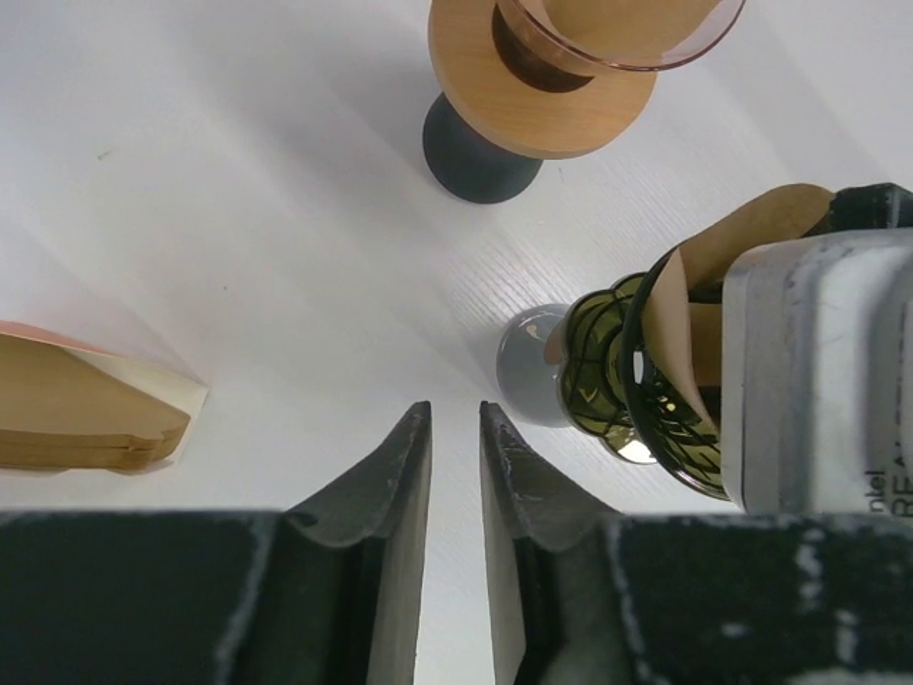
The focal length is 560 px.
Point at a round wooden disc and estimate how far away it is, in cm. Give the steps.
Location: (531, 122)
Endpoints: (430, 42), (623, 131)
Span in the image = √((623 − 430)² + (131 − 42)²) = 213 px
Physical span ≈ 10.6 cm
Depth = focal length × physical span ÷ span in the image = 560 × 10.6 ÷ 213 = 27.9 cm
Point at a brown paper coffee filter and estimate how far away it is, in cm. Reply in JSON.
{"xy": [682, 331], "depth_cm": 18.9}
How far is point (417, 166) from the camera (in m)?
0.403
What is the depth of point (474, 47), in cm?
27.0
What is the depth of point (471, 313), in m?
0.406
